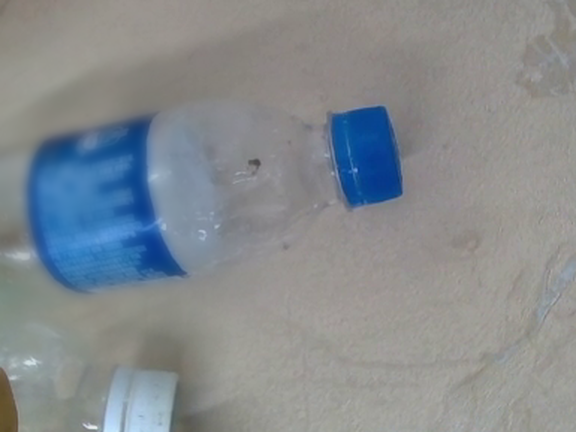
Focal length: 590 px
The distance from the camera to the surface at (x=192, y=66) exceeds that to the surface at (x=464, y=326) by 3.2cm.
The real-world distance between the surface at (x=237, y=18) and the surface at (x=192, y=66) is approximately 2.6cm.
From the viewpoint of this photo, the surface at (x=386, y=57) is 21.2cm away.
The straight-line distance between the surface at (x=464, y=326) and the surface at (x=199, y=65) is 14.0cm.
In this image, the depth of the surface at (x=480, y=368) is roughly 19.9cm.
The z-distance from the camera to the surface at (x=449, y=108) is 20.5cm.
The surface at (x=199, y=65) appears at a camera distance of 23.2cm.
